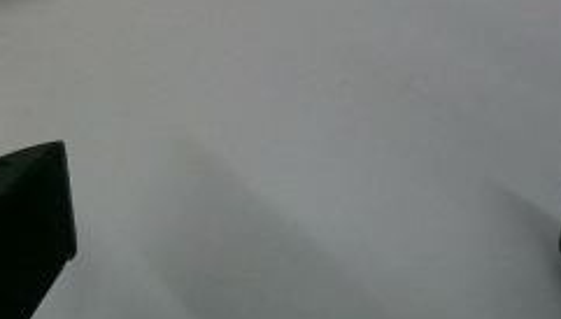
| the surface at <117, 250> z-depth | 11.6 cm |
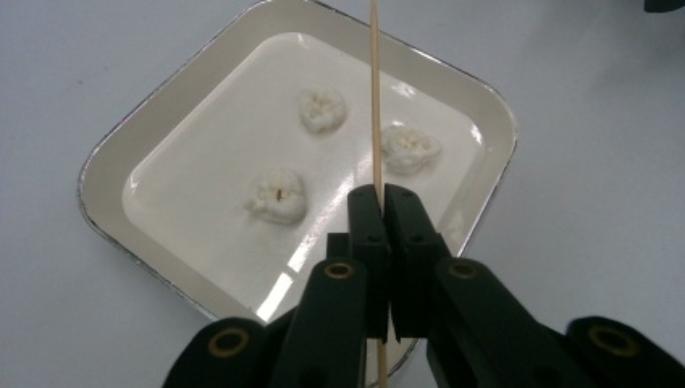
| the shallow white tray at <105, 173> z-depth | 14.8 cm |
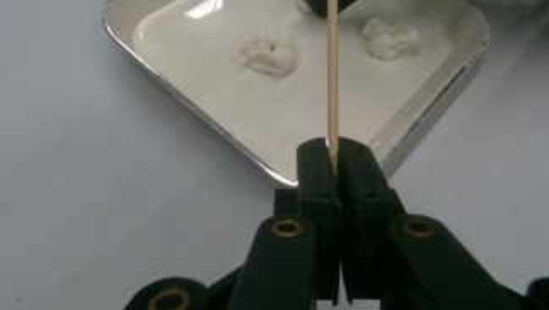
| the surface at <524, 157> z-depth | 16.6 cm |
